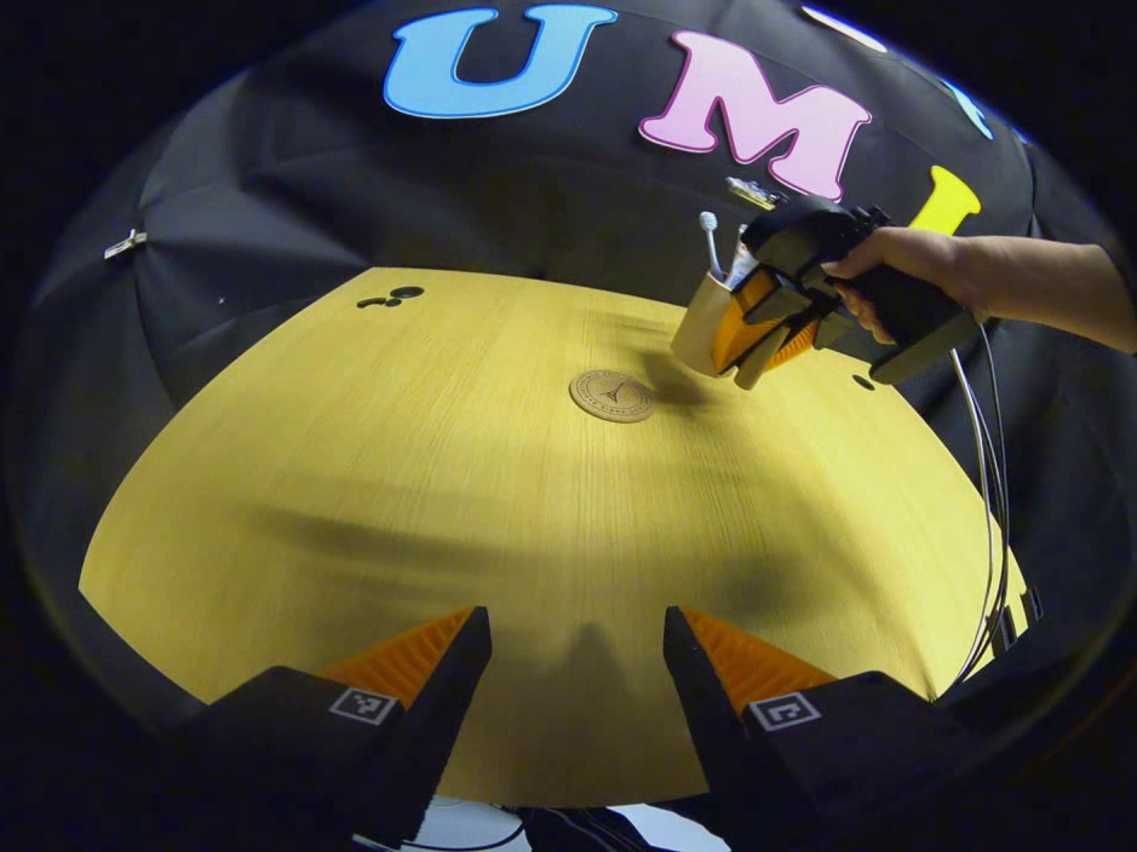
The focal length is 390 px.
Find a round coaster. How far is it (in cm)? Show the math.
Location: (610, 395)
Opposite edges: (571, 387), (650, 404)
Apparent size = √((650 − 571)² + (404 − 387)²) = 81 px
Real size ≈ 8.3 cm
Distance = focal length × real size ÷ apparent size = 390 × 8.3 ÷ 81 = 40.0 cm
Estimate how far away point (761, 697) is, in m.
0.08
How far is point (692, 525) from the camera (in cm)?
27.8
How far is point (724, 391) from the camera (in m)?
0.45
